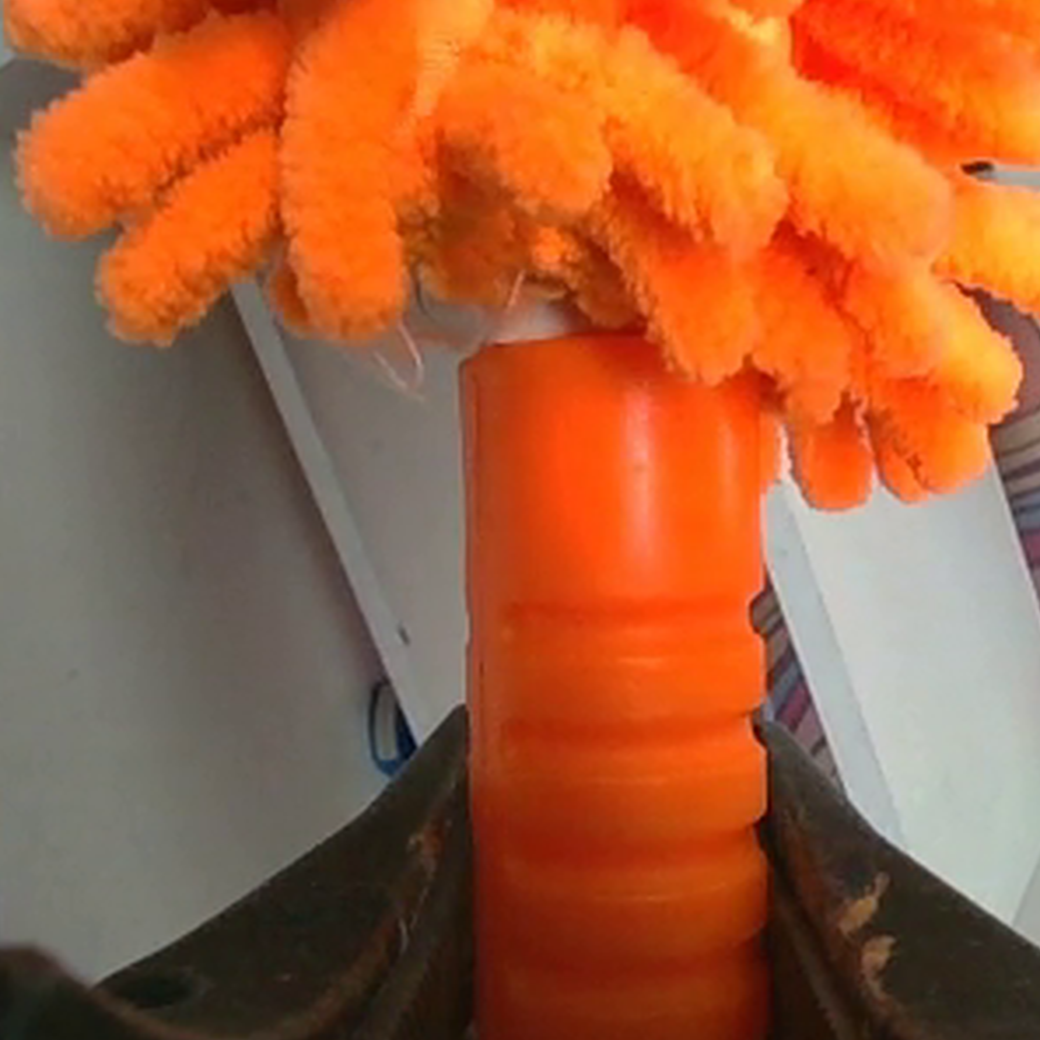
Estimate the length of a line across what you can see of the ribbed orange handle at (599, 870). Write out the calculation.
Physical span ≈ 2.2 cm
Edge pixels: (477, 872), (764, 868)
Span in the image = √((764 - 477)² + (872 - 868)²) = 287 px
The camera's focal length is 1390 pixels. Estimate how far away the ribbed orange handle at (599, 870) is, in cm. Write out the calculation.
Depth = focal length × physical span / span in the image = 1390 × 2.2 / 287 = 10.7 cm
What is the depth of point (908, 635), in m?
0.36
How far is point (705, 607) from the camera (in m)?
0.10
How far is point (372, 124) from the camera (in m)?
0.08
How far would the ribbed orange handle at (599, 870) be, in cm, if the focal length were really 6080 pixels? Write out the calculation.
Depth = focal length × physical span / span in the image = 6080 × 2.2 / 287 = 46.6 cm
